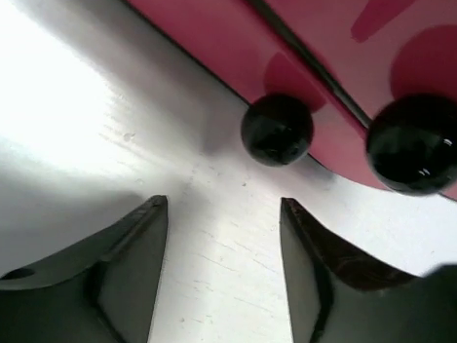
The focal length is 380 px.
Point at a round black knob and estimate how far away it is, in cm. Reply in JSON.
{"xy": [420, 138], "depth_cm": 10.2}
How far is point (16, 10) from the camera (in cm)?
12.6
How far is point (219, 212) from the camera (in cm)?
19.2
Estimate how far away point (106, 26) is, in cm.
14.5
